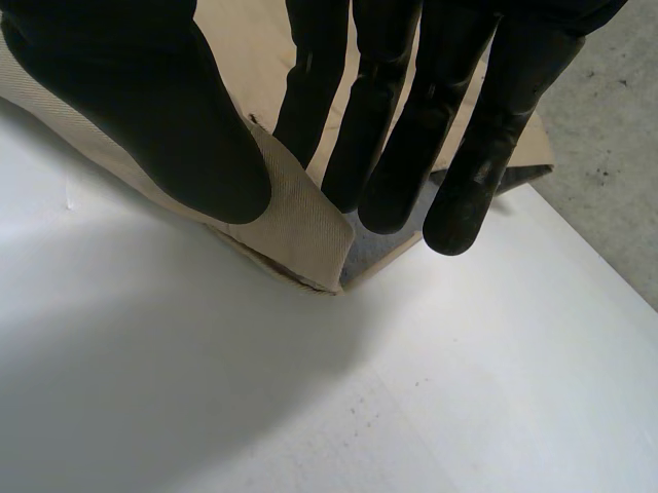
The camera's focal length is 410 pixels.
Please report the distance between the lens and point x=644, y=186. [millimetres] Somewhere near 525 millimetres.
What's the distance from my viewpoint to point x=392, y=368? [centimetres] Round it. Estimated at 17 centimetres.
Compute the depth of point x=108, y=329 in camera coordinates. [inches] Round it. About 4 inches.
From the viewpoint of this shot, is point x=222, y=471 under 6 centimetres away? no
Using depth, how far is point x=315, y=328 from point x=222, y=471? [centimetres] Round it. Close to 6 centimetres.
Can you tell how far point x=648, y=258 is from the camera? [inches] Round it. 21 inches.
